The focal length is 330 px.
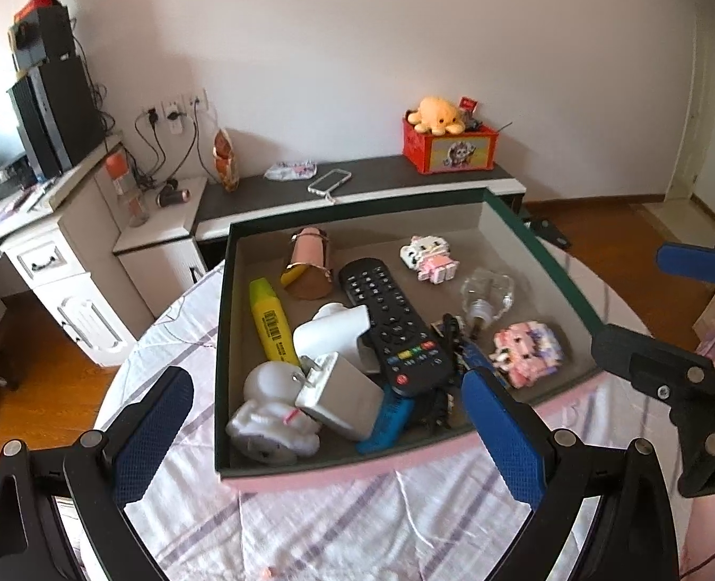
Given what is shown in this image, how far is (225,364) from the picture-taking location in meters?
0.197

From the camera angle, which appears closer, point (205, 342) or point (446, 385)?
point (446, 385)

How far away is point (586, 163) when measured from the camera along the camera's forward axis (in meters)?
1.475

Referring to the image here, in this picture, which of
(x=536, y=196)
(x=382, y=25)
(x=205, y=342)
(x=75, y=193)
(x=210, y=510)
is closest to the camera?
(x=210, y=510)

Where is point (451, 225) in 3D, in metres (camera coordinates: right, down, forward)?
(0.105, -0.071, 0.348)

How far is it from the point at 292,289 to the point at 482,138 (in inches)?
42.31

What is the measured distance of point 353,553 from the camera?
5.94 inches

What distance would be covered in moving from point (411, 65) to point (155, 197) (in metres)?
1.075

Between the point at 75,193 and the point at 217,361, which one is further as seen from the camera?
the point at 75,193

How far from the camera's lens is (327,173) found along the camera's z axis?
43.67 inches

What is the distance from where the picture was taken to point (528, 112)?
1.207m

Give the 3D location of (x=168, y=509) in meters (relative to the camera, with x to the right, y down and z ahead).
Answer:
(-0.122, 0.153, 0.158)

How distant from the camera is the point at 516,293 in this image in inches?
11.38

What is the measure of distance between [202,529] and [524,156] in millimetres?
1736

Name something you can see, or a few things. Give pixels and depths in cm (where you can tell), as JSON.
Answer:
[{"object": "white desk", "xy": [15, 244]}, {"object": "rose-gold cup", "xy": [309, 263], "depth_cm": 26.8}, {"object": "yellow highlighter", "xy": [272, 321], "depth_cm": 25.7}, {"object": "black remote", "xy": [391, 327], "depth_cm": 23.8}, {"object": "dark green box", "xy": [566, 292], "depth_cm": 23.3}, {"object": "white charger", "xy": [341, 396], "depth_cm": 18.7}]

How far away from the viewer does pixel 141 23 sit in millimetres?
624

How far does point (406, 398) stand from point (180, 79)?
1182mm

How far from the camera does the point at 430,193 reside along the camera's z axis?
0.321m
